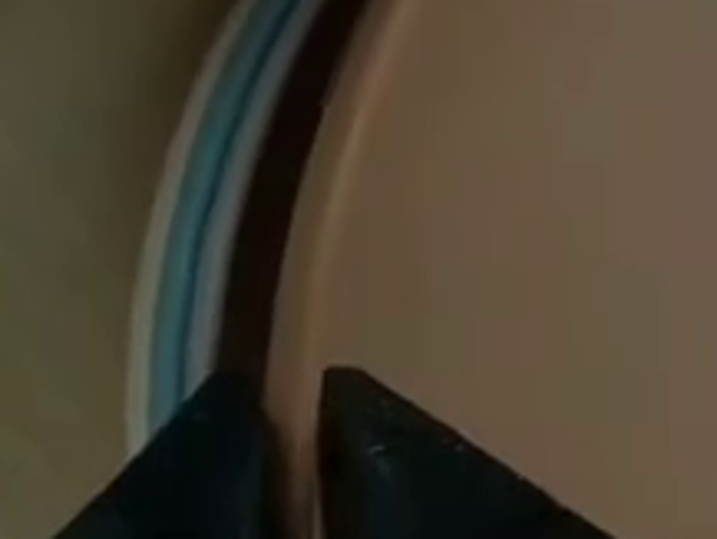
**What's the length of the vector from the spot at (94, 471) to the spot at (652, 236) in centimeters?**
8.5

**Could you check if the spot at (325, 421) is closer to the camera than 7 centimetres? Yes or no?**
no

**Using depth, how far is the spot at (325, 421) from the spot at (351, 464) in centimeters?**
0.9

